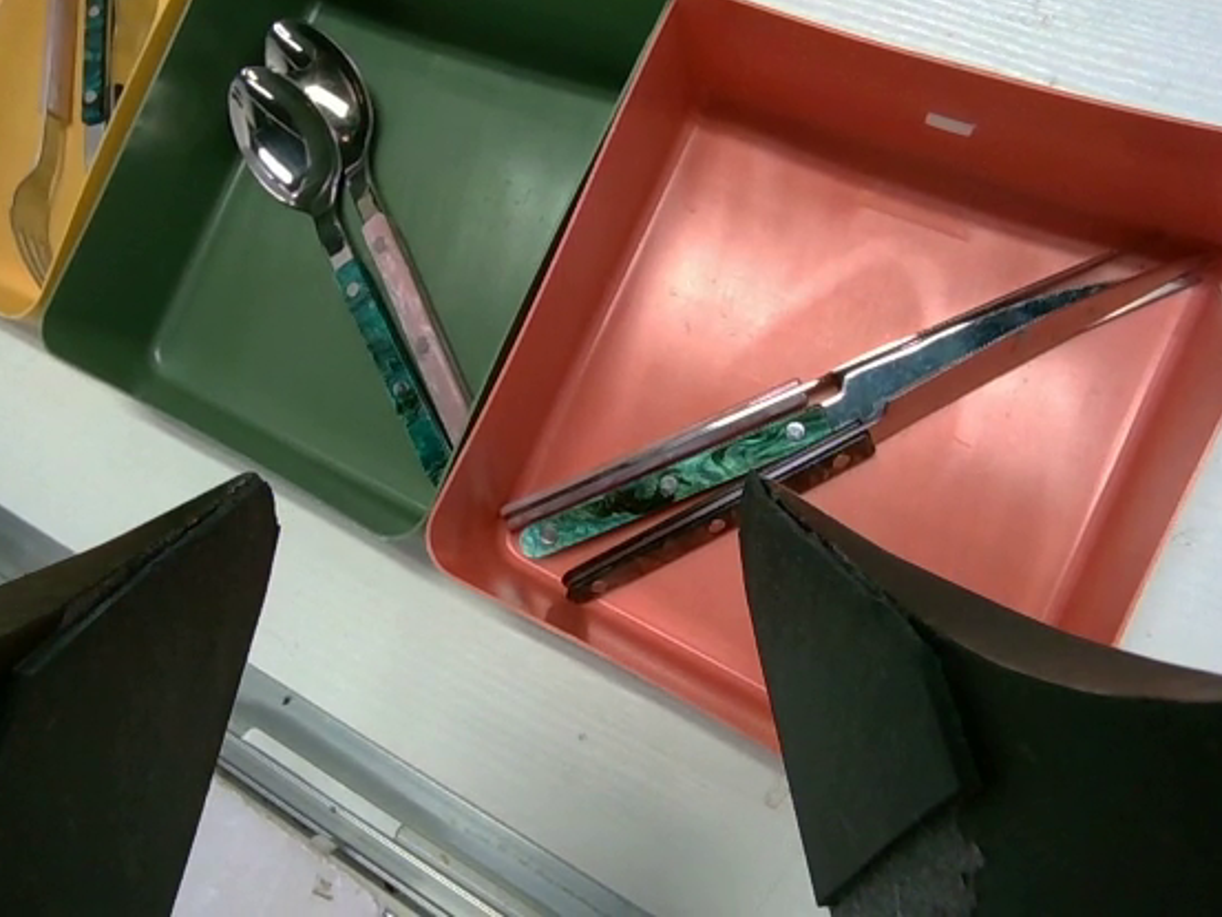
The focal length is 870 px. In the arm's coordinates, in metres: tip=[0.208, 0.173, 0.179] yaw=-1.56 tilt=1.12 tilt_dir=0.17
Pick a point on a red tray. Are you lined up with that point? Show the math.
Red tray: pixel (809, 193)
Spot straight below the gripper: (662, 538)
Offset right in the picture ≈ 0.055 m
Offset up in the picture ≈ 0.122 m
Picture right, in the arm's axes = (cos(yaw), sin(yaw)) = (cos(-1.56), sin(-1.56)) = (0.011, -1.000)
Picture up, in the arm's axes = (-sin(yaw), cos(yaw)) = (1.000, 0.011)
Move = offset right × picture right + offset up × picture up = 0.055 × (0.011, -1.000) + 0.122 × (1.000, 0.011) = (0.123, -0.054) m
New position = tip + move = (0.208, 0.173) + (0.123, -0.054) = (0.331, 0.119) m
Length of the move = √(0.123² + (-0.054)²) = 0.134 m
Lined up (within 0.02 m)? 0.134 ≥ 0.02, so no
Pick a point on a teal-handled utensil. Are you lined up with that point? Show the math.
Teal-handled utensil: pixel (288, 149)
Spot straight below the gripper: (662, 538)
Offset right in the picture ≈ -0.147 m
Offset up in the picture ≈ 0.158 m
Picture right, in the arm's axes = (cos(yaw), sin(yaw)) = (cos(-1.56), sin(-1.56)) = (0.011, -1.000)
Picture up, in the arm's axes = (-sin(yaw), cos(yaw)) = (1.000, 0.011)
Move = offset right × picture right + offset up × picture up = -0.147 × (0.011, -1.000) + 0.158 × (1.000, 0.011) = (0.156, 0.149) m
New position = tip + move = (0.208, 0.173) + (0.156, 0.149) = (0.364, 0.322) m
Length of the move = √(0.156² + 0.149²) = 0.216 m
Lined up (within 0.02 m)? 0.216 ≥ 0.02, so no
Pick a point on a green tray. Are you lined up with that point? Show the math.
Green tray: pixel (199, 303)
Spot straight below the gripper: (662, 538)
Offset right in the picture ≈ -0.204 m
Offset up in the picture ≈ 0.104 m
Picture right, in the arm's axes = (cos(yaw), sin(yaw)) = (cos(-1.56), sin(-1.56)) = (0.011, -1.000)
Picture up, in the arm's axes = (-sin(yaw), cos(yaw)) = (1.000, 0.011)
Move = offset right × picture right + offset up × picture up = -0.204 × (0.011, -1.000) + 0.104 × (1.000, 0.011) = (0.102, 0.205) m
New position = tip + move = (0.208, 0.173) + (0.102, 0.205) = (0.310, 0.378) m
Length of the move = √(0.102² + 0.205²) = 0.229 m
Lined up (within 0.02 m)? 0.229 ≥ 0.02, so no
